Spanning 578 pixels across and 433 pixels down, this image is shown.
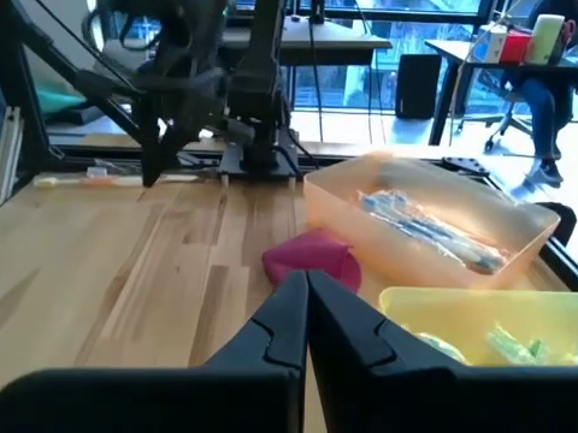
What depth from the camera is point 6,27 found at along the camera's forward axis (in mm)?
503

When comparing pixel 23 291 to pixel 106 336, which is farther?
pixel 23 291

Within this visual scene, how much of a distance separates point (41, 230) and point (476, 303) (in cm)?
50.1

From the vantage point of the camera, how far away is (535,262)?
0.492 meters

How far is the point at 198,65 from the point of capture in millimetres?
370

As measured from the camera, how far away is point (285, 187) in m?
0.625

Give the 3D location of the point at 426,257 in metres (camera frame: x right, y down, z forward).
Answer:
(0.141, 0.043, 0.406)

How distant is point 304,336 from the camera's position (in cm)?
6.8

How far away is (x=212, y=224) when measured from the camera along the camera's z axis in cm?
52.0

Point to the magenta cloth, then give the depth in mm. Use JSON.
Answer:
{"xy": [310, 259], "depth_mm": 437}

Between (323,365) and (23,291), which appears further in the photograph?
(23,291)

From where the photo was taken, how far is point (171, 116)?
0.375 m

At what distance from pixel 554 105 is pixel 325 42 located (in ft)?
8.628

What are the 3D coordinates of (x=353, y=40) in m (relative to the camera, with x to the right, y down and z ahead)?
(0.181, -0.500, 1.107)

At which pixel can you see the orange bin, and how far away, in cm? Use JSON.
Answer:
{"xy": [429, 223], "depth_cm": 51.6}

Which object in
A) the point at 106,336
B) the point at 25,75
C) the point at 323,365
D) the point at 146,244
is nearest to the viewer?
the point at 323,365

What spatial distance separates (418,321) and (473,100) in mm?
3921

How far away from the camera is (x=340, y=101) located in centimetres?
372.4

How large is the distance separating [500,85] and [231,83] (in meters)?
3.360
